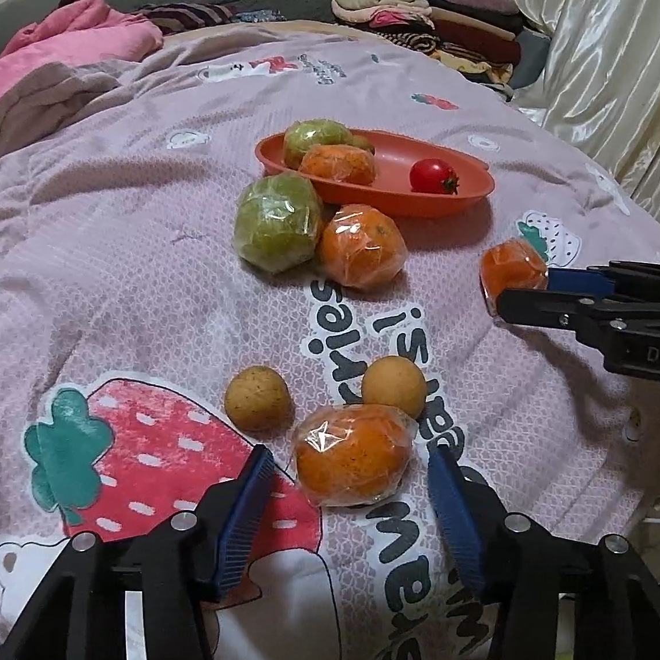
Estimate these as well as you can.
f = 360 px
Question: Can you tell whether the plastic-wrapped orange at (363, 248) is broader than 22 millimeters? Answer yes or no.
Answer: Yes

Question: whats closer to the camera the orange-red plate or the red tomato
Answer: The orange-red plate

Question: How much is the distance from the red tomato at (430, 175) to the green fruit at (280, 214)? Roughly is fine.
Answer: 109 millimeters

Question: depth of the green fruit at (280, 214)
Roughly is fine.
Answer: 144 millimeters

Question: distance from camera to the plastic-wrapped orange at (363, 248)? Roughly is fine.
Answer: 151 millimeters

